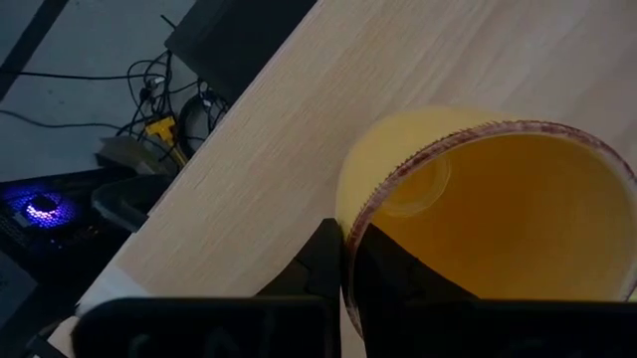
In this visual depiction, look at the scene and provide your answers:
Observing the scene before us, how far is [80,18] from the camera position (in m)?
1.172

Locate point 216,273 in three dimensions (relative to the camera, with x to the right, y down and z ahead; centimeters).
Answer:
(-6.8, 6.0, 20.8)

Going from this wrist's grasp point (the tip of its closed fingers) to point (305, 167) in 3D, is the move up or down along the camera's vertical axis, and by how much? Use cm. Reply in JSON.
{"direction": "up", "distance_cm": 2.8}

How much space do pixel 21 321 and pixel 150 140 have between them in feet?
2.494

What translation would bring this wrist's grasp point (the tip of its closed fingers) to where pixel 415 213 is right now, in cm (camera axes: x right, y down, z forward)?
(3.8, -0.3, 5.5)

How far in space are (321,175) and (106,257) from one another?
775 mm

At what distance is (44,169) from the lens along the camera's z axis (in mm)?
1277

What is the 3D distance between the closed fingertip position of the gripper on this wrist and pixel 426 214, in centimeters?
6.8

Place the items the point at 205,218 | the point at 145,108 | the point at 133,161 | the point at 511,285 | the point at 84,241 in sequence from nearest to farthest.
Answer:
the point at 511,285
the point at 205,218
the point at 84,241
the point at 133,161
the point at 145,108

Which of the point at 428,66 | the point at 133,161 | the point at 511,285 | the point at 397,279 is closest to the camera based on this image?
the point at 397,279

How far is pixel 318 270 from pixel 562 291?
3.70 inches

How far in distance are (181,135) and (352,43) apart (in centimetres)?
118.4

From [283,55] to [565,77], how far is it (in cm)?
15.8

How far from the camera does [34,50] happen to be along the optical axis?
120.0 cm

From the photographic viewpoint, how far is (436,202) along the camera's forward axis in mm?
162

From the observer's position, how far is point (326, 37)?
0.178m

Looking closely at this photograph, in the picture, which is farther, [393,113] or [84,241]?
[84,241]

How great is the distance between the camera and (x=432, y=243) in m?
0.151

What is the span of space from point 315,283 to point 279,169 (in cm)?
13.4

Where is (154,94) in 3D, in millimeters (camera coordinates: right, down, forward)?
(-627, -329, 1210)

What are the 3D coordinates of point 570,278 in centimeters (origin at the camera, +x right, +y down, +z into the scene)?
(8.6, 3.3, 10.9)

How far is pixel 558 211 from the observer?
0.381 ft

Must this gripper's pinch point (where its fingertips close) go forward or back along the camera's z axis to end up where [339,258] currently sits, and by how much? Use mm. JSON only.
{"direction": "back", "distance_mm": 31}

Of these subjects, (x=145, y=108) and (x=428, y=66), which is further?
(x=145, y=108)

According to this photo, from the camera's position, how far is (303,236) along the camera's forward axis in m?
0.200

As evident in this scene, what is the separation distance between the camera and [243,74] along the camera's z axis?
69.3 centimetres

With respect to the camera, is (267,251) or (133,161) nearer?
(267,251)
